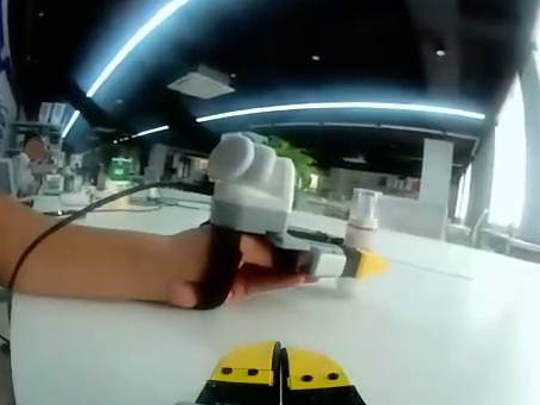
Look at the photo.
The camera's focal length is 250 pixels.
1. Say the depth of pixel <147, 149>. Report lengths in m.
4.86
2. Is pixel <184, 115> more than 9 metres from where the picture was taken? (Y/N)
N
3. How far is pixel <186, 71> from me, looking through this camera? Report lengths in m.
3.45
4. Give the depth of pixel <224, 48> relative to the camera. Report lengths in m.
2.86
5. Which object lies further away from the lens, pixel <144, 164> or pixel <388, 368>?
pixel <144, 164>
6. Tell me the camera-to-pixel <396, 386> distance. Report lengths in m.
0.11
